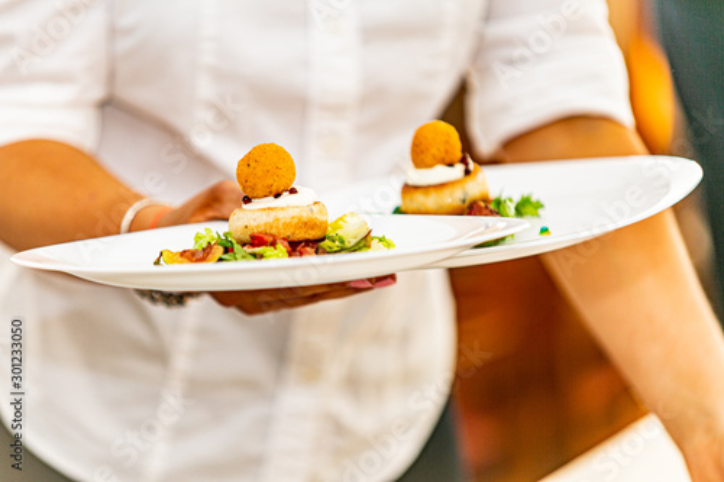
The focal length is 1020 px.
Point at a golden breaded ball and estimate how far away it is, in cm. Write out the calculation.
Pixel: (265, 171)
Endpoints: (236, 180), (293, 159)
Apparent span = √((293 − 236)² + (180 − 159)²) = 61 px
Actual span ≈ 3.8 cm
Distance from the camera = focal length × actual span ÷ apparent span = 1020 × 3.8 ÷ 61 = 63.5 cm
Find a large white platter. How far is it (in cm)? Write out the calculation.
Pixel: (268, 271)
Endpoints: (16, 262), (524, 227)
Apparent span = √((524 − 16)² + (262 − 227)²) = 509 px
Actual span ≈ 26.3 cm
Distance from the camera = focal length × actual span ÷ apparent span = 1020 × 26.3 ÷ 509 = 52.7 cm
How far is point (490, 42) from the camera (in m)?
0.869
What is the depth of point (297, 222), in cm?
64.3
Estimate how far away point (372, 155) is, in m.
0.837
